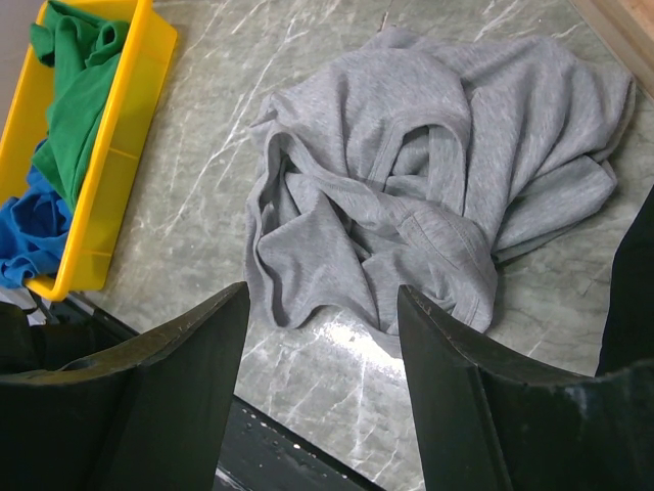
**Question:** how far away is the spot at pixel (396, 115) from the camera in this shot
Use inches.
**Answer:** 11.2in

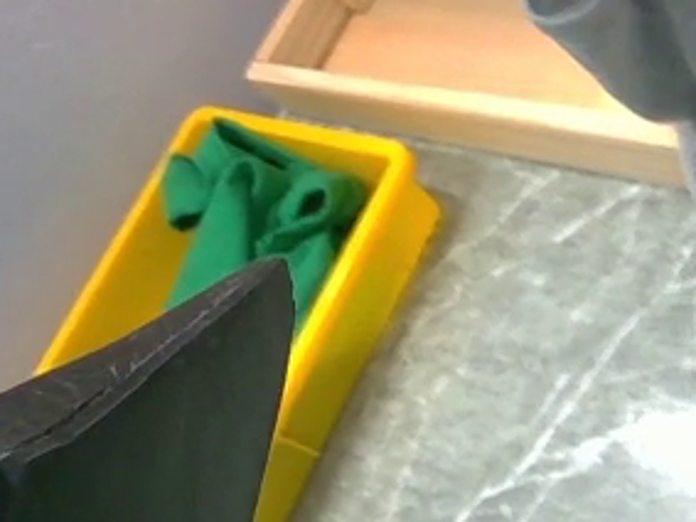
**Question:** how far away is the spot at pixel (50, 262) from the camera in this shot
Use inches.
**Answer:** 30.3in

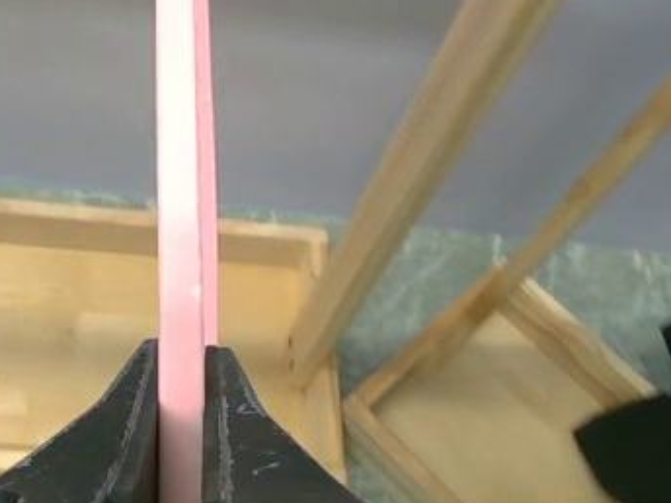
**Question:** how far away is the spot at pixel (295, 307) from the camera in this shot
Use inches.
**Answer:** 27.7in

